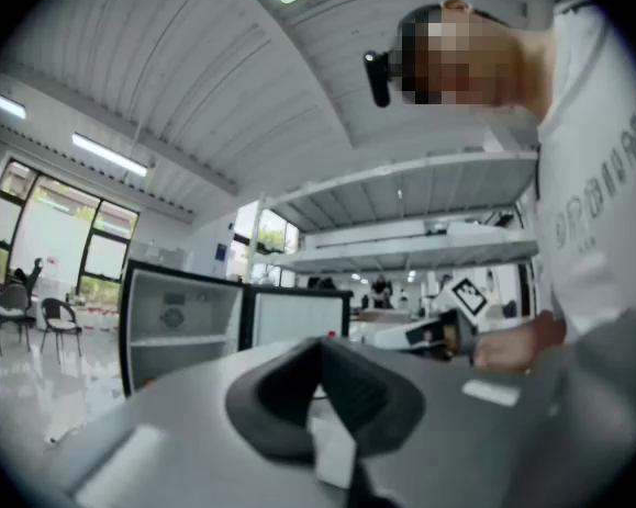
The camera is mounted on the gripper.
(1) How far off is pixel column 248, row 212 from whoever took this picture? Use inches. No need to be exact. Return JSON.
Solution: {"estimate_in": 180}
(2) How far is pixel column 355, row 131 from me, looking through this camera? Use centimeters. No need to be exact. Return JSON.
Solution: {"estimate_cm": 146}
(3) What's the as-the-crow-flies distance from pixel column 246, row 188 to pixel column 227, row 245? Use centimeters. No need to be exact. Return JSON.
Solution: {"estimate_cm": 229}
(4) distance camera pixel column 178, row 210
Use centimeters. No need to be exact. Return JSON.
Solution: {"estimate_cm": 294}
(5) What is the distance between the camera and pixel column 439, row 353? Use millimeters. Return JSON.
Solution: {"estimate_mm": 167}
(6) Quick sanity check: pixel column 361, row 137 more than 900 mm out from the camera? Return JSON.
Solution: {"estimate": true}
